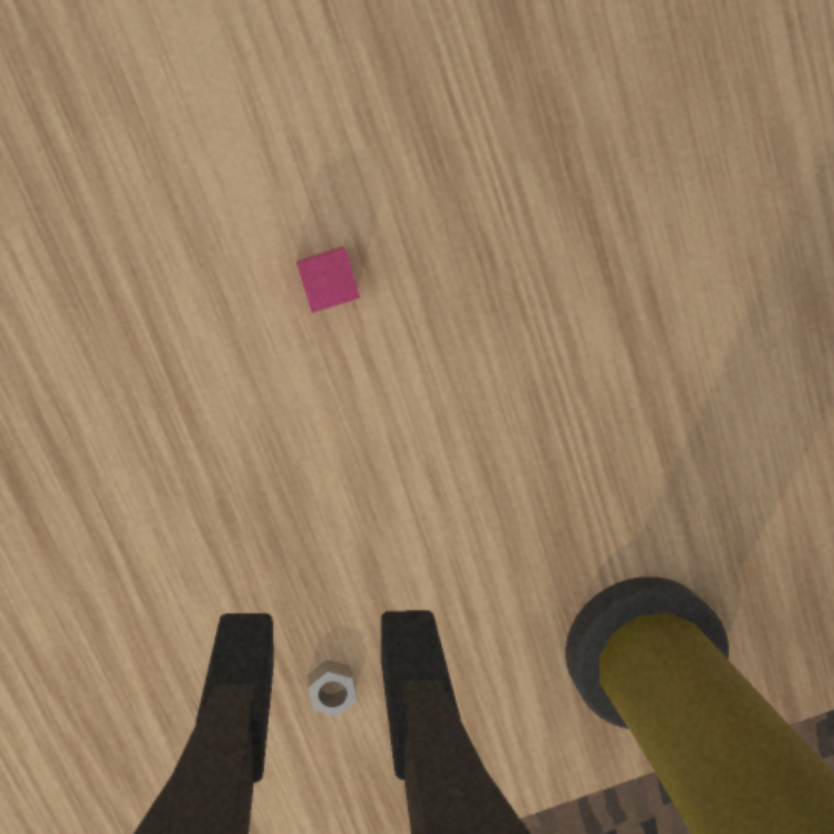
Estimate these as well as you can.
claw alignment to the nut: 0.1 in right and 8.1 in down.
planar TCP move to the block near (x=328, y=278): 0.1 in right and 1.6 in up.
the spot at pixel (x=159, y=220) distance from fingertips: 12.1 in.
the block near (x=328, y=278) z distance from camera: 16.2 in.
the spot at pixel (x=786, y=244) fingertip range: 15.4 in.
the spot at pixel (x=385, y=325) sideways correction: 1.3 in right.
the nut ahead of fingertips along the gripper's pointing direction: 10.9 in.
